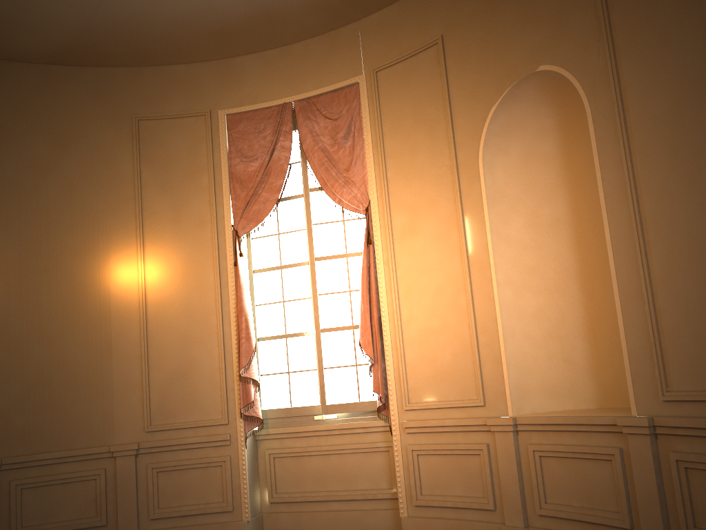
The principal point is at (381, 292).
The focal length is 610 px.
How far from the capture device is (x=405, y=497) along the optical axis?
467cm

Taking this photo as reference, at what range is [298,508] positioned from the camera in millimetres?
5227

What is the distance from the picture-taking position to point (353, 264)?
5251 mm

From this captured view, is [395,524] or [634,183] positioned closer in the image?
[634,183]

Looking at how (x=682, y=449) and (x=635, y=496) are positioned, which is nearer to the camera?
(x=682, y=449)

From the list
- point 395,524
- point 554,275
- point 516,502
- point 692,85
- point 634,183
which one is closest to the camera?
point 692,85

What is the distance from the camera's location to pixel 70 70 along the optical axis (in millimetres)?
5496

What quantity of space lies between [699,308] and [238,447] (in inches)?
146

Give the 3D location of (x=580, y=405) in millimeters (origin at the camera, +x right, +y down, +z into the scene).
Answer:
(1372, 773, 4216)

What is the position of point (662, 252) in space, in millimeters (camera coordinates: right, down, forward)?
(1482, -212, 3218)

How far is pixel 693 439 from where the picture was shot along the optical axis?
308 cm

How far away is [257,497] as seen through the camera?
5301 millimetres

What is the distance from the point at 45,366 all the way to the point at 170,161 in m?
2.05

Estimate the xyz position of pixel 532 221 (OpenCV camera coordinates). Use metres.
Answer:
(1.10, -0.52, 4.44)

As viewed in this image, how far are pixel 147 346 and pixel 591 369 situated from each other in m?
3.62

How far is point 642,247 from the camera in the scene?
3321 millimetres

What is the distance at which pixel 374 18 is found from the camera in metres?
5.14

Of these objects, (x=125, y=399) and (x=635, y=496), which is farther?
(x=125, y=399)

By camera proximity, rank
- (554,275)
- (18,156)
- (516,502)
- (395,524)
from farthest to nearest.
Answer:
(18,156) > (395,524) > (554,275) > (516,502)

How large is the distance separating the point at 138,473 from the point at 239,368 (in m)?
1.20

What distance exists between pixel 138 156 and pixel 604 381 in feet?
14.2

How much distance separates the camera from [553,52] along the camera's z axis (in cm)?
391

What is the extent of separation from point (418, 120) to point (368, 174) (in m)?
0.60
